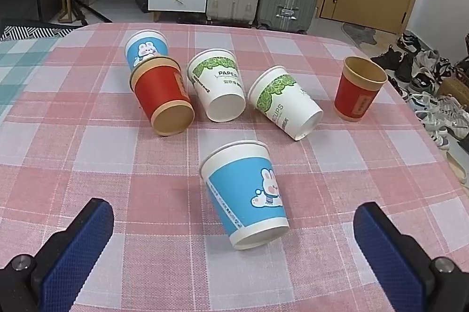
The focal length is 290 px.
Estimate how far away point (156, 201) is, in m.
0.288
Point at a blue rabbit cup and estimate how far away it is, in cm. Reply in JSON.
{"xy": [246, 195], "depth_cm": 24.0}
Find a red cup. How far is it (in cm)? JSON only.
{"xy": [166, 99], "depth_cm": 33.3}
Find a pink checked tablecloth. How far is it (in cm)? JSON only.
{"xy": [194, 293], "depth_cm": 21.9}
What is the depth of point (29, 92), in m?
0.384
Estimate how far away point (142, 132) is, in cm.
36.1
